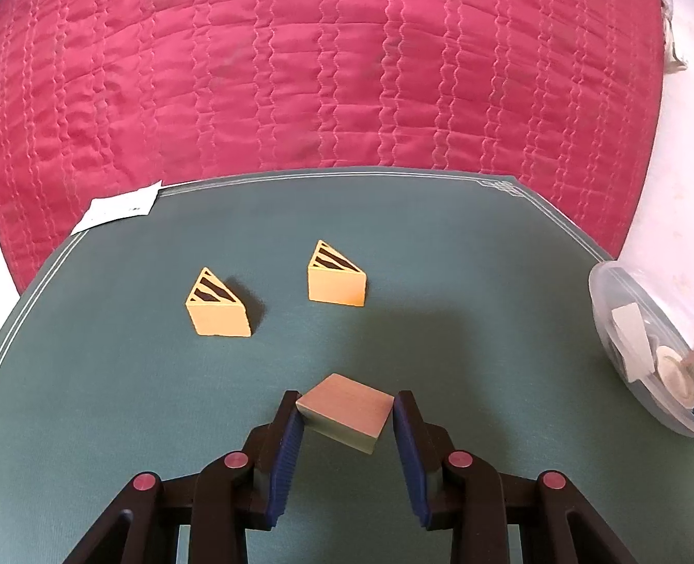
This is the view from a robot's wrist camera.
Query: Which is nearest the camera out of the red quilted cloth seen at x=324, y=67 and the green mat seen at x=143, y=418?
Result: green mat
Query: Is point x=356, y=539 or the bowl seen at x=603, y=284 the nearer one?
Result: point x=356, y=539
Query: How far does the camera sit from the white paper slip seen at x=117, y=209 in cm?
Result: 38.1
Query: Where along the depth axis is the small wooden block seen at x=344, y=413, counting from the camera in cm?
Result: 9.9
